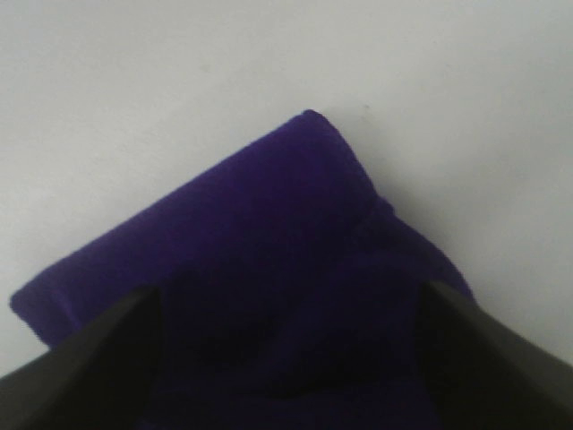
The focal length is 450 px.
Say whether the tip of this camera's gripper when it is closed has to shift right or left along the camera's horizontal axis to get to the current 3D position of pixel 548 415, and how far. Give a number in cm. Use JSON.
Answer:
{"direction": "right", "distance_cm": 3.8}

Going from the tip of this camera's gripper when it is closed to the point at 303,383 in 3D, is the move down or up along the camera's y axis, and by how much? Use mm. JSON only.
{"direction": "down", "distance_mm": 26}

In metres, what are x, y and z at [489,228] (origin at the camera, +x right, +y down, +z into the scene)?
(0.079, 0.011, 0.176)

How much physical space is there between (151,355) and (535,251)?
5.89 inches

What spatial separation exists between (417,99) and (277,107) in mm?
53

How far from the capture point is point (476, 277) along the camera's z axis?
177mm

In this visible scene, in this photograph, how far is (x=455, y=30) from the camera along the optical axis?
6.71 inches

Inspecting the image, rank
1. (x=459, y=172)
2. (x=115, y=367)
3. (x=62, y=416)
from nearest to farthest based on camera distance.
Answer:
(x=62, y=416) < (x=115, y=367) < (x=459, y=172)

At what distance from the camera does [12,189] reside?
0.153 metres

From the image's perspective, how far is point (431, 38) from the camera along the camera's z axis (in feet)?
0.556

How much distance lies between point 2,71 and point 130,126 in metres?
0.045

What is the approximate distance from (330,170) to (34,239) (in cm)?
10.3

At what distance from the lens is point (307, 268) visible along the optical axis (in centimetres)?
14.2

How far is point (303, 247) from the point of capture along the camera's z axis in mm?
142

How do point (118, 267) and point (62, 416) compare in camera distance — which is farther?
point (118, 267)

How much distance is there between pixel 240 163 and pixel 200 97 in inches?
1.36

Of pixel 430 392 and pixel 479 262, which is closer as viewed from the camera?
pixel 430 392

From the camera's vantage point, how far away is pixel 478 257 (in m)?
0.176

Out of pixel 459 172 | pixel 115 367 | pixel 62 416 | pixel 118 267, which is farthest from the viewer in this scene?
pixel 459 172

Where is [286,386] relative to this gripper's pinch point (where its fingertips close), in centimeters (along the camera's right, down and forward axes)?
(0.0, 2.6, 1.8)

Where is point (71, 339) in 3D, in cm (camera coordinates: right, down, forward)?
(-4.2, 2.7, 8.9)

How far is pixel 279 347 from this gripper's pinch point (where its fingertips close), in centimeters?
2.3

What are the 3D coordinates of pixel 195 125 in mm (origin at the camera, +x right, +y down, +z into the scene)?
(-32, -26, 160)

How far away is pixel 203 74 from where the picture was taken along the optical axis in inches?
6.27

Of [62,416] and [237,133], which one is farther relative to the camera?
[237,133]

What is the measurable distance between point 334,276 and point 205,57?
88 millimetres

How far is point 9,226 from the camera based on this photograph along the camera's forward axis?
15.4cm
